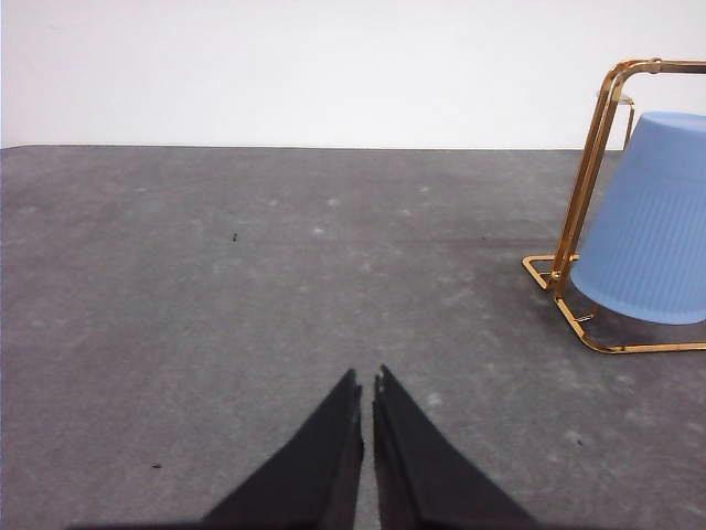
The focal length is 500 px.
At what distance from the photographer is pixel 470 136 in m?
0.72

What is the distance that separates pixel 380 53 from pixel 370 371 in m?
0.49

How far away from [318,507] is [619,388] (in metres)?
0.29

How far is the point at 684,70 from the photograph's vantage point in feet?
1.01

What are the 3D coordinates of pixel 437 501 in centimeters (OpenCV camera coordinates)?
(1.0, 3.5, 7.3)

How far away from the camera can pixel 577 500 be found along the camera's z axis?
0.794 ft

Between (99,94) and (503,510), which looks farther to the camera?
(99,94)

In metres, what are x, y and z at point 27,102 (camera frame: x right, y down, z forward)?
(-0.450, -0.214, 0.664)

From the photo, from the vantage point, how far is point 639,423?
0.29 m

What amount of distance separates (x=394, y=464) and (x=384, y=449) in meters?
0.01

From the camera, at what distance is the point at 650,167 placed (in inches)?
11.01

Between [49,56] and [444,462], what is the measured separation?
2.478ft

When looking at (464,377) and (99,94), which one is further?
(99,94)

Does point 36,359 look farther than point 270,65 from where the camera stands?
No

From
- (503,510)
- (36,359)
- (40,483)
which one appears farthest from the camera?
(36,359)

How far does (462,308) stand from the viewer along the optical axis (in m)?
0.38

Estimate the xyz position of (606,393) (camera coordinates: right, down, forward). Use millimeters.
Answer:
(145, 79, 306)

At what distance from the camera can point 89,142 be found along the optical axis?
2.279 ft

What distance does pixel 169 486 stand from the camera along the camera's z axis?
0.24 meters

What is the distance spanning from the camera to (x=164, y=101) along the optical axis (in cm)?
67.4

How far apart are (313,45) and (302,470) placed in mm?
655

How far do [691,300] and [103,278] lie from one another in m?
0.41

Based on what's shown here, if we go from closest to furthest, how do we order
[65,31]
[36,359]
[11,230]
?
[36,359], [11,230], [65,31]
